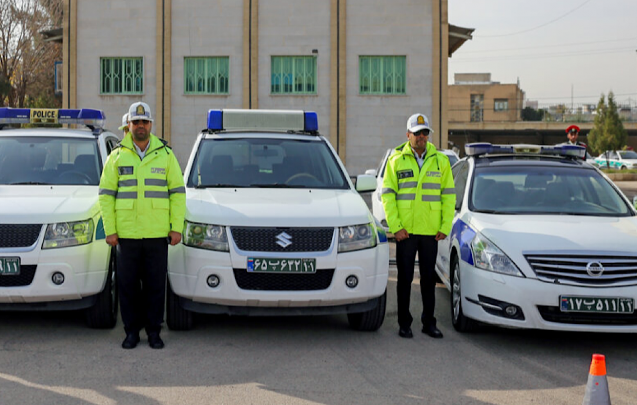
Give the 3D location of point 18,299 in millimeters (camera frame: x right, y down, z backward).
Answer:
(-2374, 770, -5954)

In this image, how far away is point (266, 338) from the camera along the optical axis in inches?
247

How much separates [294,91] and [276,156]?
19953 mm

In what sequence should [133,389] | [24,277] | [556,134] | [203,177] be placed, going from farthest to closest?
[556,134] > [203,177] > [24,277] > [133,389]

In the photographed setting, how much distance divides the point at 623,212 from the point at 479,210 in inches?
52.8

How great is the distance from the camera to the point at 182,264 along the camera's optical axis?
19.6 ft

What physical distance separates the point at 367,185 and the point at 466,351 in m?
1.95

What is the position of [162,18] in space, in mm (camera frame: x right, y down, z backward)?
(-5560, -6573, -26843)

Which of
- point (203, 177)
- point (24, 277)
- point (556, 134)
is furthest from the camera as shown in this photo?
point (556, 134)

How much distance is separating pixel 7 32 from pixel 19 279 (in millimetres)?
37477

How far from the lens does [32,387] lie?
16.0ft

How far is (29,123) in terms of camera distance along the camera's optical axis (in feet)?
27.7

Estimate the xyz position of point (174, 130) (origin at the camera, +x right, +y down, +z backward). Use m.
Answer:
(-5.20, -2.62, -27.24)

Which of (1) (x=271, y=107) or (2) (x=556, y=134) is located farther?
(2) (x=556, y=134)

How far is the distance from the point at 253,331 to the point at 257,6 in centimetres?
2189

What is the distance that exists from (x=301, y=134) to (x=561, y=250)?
10.2 feet

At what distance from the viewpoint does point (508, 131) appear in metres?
56.3

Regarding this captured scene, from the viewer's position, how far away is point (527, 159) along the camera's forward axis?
7.95 metres

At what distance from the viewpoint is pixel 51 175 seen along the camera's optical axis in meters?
7.45

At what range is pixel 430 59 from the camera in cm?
2661

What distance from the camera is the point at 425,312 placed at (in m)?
6.53

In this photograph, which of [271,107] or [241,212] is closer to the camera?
[241,212]

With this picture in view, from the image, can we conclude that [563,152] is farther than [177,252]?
Yes
